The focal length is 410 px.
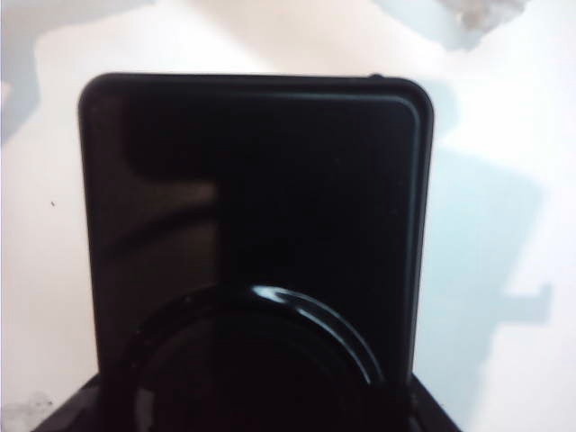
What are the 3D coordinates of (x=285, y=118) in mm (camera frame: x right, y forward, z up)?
(-1, 75, 18)

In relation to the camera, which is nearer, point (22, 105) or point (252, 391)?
point (252, 391)

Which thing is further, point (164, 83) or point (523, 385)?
point (523, 385)

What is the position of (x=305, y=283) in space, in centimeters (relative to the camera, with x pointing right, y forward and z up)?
(0.2, 8.0, -1.4)

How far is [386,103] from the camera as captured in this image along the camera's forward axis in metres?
0.07

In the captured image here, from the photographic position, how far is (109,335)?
8.4 centimetres

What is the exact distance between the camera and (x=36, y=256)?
216 millimetres

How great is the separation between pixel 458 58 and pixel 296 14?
0.259 ft

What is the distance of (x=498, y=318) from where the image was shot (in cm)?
20.0

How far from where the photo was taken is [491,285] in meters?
0.20

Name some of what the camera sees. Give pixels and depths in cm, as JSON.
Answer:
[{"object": "power bank", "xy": [253, 197], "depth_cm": 7.8}]

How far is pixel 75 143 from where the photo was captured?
0.688 feet

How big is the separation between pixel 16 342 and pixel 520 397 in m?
0.26

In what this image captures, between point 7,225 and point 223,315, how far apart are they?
19.5 centimetres

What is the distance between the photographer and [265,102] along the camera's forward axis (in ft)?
0.25

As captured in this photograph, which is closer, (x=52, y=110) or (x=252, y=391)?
(x=252, y=391)

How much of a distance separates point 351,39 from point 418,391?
0.531 feet

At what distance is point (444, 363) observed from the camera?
20.3 cm
